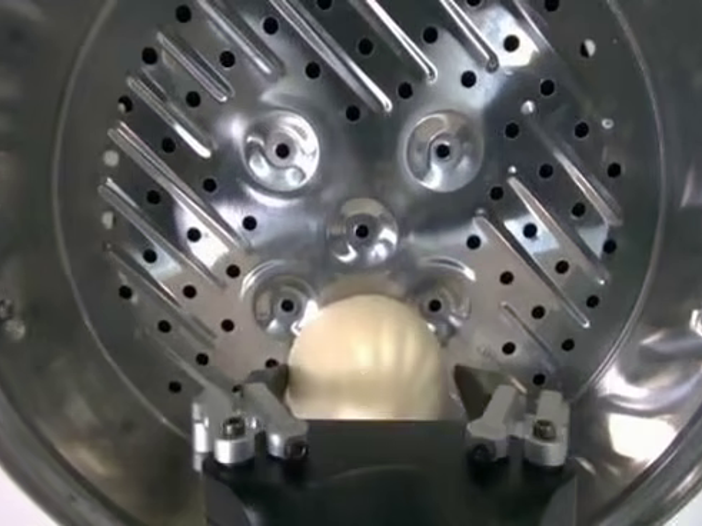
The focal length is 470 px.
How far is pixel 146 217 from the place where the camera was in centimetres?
22.1

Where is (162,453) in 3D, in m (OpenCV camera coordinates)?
(-0.094, 0.095, 0.231)

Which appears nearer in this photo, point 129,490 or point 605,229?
point 129,490

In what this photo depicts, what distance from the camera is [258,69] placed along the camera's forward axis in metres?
0.203

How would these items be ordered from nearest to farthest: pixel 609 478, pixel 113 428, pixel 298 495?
pixel 298 495 < pixel 609 478 < pixel 113 428

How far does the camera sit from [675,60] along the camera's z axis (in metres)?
0.187

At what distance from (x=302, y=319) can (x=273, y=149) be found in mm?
82

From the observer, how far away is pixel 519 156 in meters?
0.213

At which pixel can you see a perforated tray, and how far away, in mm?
[361,186], 215 mm

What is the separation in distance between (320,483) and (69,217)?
6.68 inches

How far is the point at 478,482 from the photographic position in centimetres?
13.6

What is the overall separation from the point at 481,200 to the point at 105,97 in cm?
17.5

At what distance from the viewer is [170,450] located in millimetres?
235

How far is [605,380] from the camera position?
0.228m

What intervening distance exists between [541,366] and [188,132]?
0.673 feet

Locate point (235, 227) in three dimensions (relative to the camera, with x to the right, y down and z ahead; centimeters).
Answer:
(-5.5, -1.7, 22.2)

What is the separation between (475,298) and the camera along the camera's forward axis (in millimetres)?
227

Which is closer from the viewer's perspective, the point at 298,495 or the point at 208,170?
the point at 298,495
